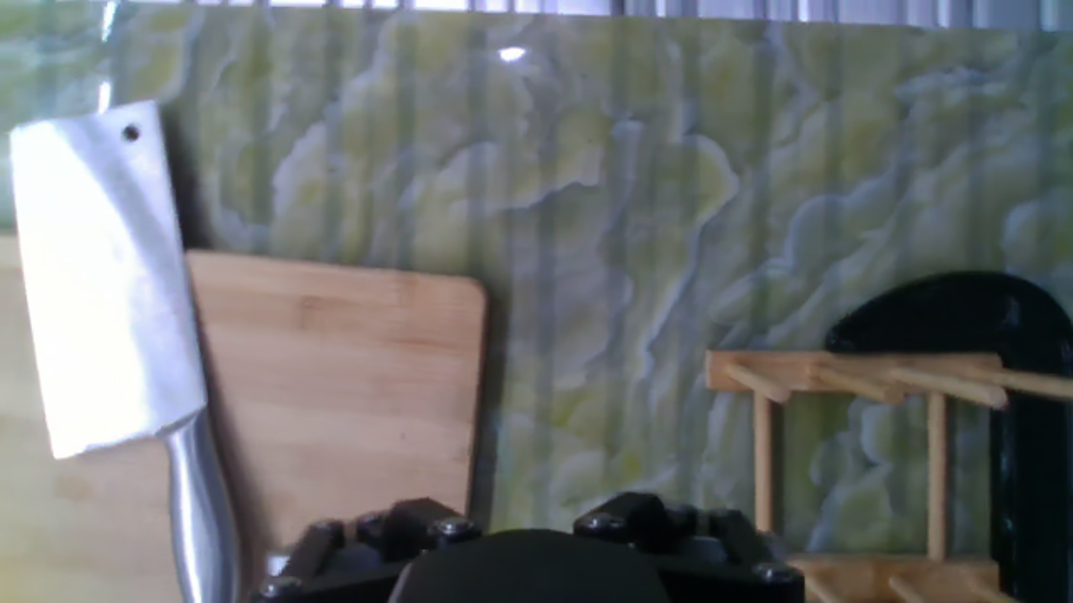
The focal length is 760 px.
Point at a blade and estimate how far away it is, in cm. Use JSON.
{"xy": [121, 376], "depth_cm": 40.2}
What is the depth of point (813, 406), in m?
0.424
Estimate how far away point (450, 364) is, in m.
0.408
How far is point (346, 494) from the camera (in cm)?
40.9
